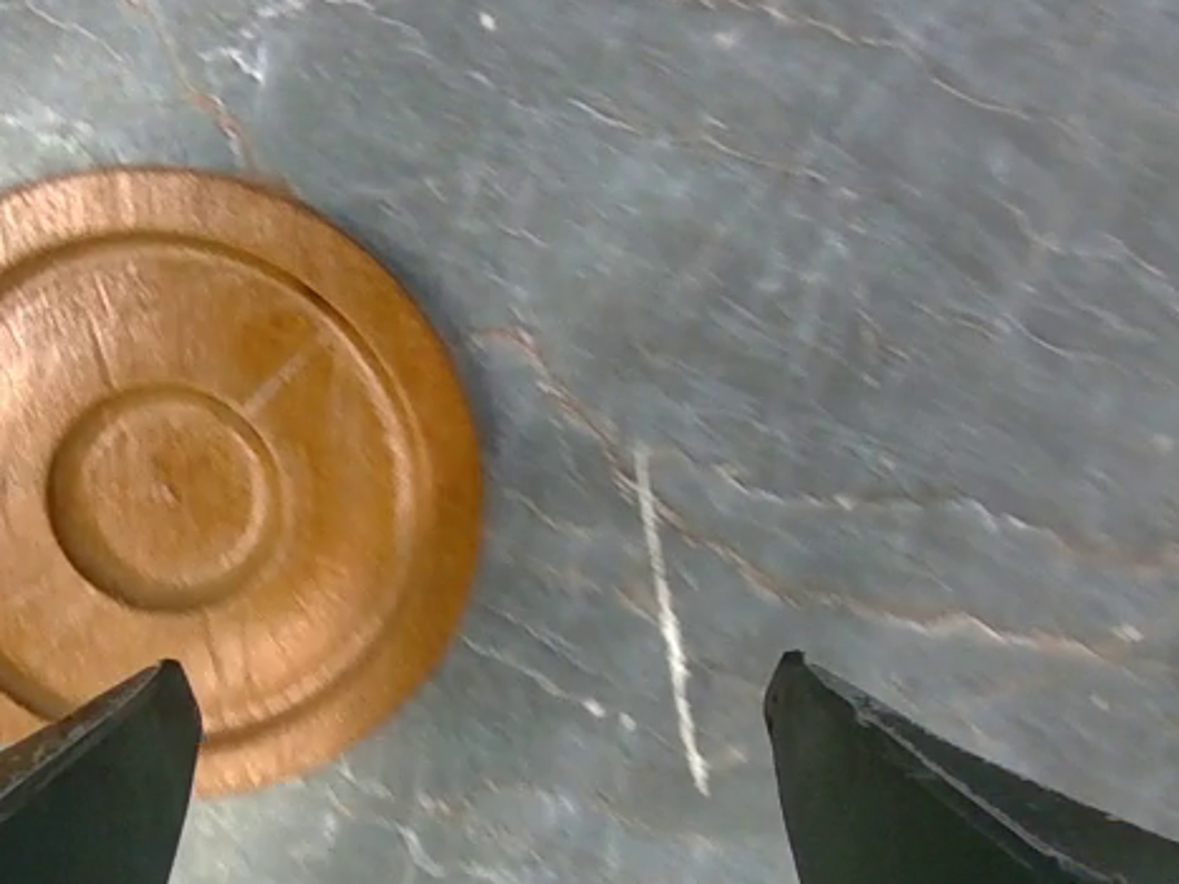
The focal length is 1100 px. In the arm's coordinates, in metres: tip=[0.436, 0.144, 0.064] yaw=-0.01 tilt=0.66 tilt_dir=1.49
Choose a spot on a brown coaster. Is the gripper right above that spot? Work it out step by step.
Brown coaster: at (160, 473)
Going straight down, the gripper lands at: (470, 603)
Gap right in the picture ≈ -0.054 m
Gap up in the picture ≈ 0.022 m
Picture right, in the arm's axes = (cos(yaw), sin(yaw)) = (cos(-0.01), sin(-0.01)) = (1.000, -0.010)
Picture up, in the arm's axes = (-sin(yaw), cos(yaw)) = (0.010, 1.000)
Move = gap right · picture right + gap up · picture up = -0.054 · (1.000, -0.010) + 0.022 · (0.010, 1.000) = (-0.054, 0.023) m
Goal = tip + move = (0.436, 0.144) + (-0.054, 0.023) = (0.382, 0.167) m
Length of the move = √((-0.054)² + 0.023²) = 0.059 m
Lined up (within 0.02 m)? 0.059 ≥ 0.02, so no
